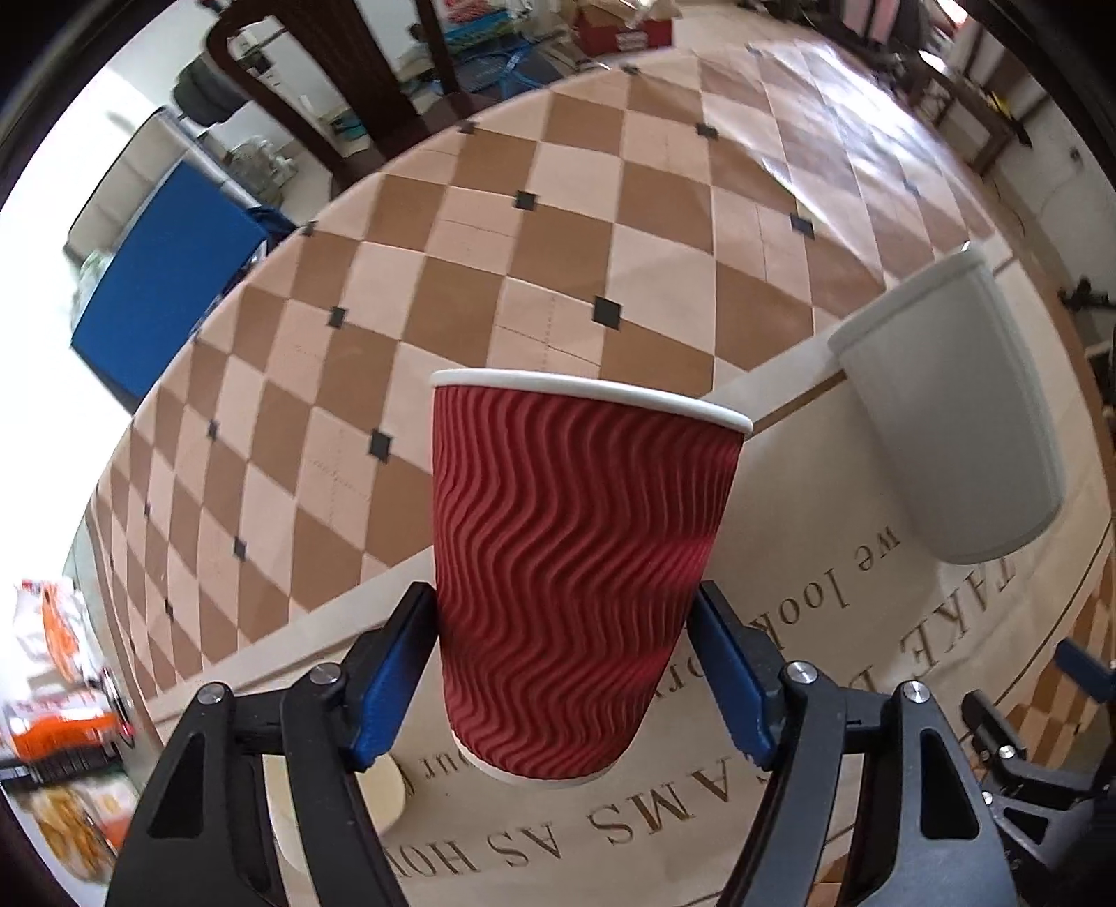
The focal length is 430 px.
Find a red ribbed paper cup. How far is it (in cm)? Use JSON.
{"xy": [579, 495], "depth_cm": 8.2}
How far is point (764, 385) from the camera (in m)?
0.17
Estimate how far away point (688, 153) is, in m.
0.19
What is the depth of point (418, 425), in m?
0.19
